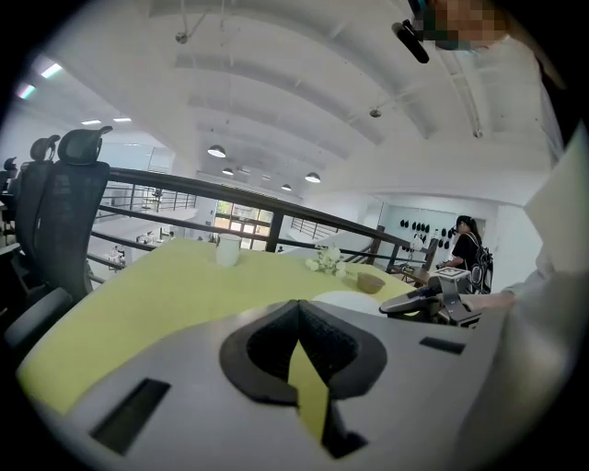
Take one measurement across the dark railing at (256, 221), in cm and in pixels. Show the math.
True size ≈ 24.7 cm
Endpoints: (253, 239), (262, 195)
Size in the image = √((262 - 253)² + (239 - 195)²) = 45 px
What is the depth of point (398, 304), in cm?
19.9
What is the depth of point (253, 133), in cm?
388.4
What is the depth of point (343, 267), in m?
0.569
